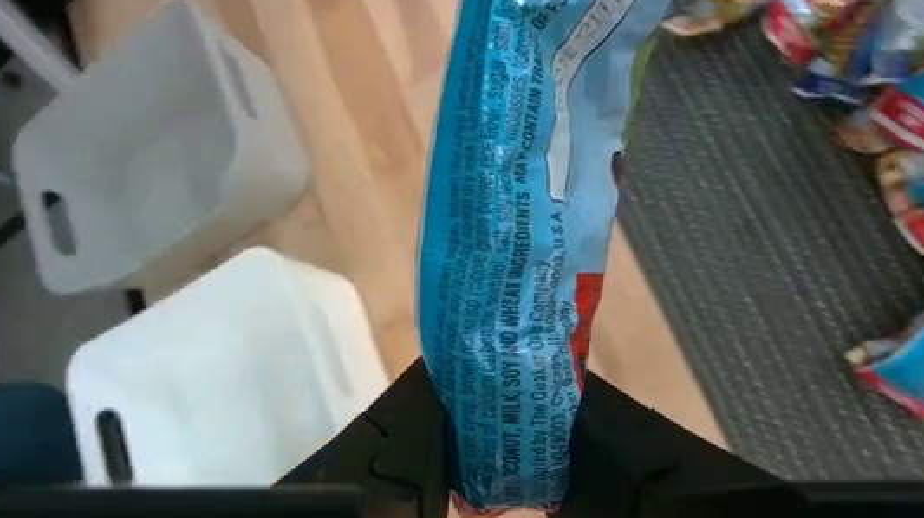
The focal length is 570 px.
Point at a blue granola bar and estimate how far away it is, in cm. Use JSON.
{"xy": [522, 212], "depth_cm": 7.3}
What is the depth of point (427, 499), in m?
0.065
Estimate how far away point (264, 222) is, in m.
0.423
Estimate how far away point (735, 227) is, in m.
0.297
